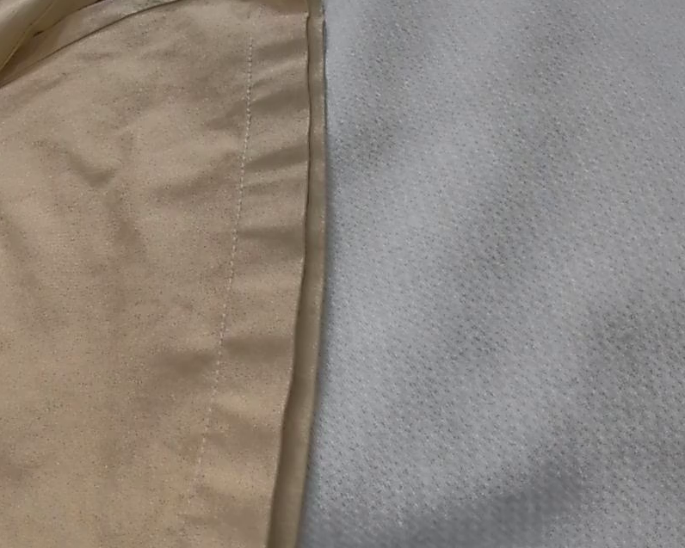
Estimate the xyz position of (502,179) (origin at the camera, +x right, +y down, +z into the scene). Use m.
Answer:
(0.041, -0.024, 0.121)

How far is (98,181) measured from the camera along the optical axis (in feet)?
0.49

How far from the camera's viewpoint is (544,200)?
4.62 inches

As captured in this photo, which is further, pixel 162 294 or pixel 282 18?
pixel 282 18

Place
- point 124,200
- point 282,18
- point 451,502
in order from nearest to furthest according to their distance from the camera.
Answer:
point 451,502, point 124,200, point 282,18

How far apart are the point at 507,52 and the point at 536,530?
0.13 m

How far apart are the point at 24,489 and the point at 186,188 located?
11.0 cm

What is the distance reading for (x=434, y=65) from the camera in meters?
0.14

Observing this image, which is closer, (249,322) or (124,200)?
(249,322)

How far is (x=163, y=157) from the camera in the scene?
14.7 cm

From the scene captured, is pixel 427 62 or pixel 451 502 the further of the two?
pixel 427 62

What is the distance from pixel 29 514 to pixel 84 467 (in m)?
0.03

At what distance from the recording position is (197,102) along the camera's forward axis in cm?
15.6

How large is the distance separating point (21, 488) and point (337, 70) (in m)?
0.17

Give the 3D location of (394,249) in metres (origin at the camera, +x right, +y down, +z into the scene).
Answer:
(0.013, -0.006, 0.119)

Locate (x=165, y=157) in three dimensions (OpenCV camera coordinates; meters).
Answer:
(-0.057, -0.042, 0.148)

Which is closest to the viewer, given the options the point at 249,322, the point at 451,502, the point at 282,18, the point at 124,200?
the point at 451,502

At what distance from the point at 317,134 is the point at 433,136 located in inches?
1.28

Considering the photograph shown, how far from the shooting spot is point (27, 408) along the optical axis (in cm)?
11.2

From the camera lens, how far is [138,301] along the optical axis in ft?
0.41

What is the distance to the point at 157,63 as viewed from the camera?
0.563 ft

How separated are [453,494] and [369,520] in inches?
0.74

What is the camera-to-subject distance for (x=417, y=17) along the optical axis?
15.2cm
